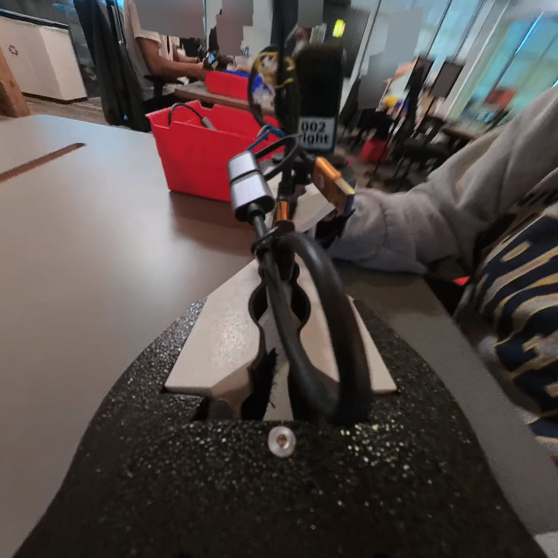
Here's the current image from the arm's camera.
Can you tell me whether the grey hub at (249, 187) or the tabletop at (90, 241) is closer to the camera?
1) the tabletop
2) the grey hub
2
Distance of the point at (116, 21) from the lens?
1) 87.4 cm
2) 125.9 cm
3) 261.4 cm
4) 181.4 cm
2
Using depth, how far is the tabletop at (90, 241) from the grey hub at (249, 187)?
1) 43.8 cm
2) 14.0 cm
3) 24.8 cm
3
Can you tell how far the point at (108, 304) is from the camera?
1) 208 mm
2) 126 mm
1
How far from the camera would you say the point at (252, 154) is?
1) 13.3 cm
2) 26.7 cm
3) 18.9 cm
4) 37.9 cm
1
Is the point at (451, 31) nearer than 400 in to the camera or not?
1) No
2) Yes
2
